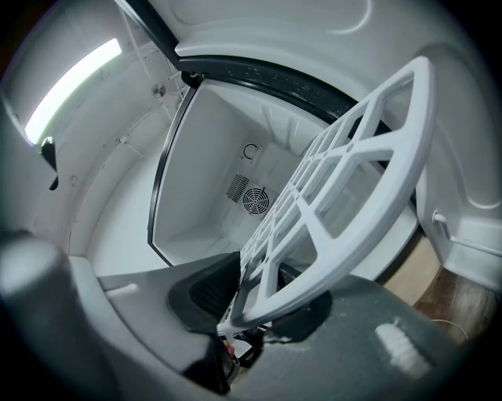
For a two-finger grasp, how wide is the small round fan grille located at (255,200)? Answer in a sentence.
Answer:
A grasp on the small round fan grille located at (255,200) requires a jaw opening of about 8 centimetres.
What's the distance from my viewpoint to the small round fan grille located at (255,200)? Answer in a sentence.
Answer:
The depth at the small round fan grille located at (255,200) is 35 centimetres.
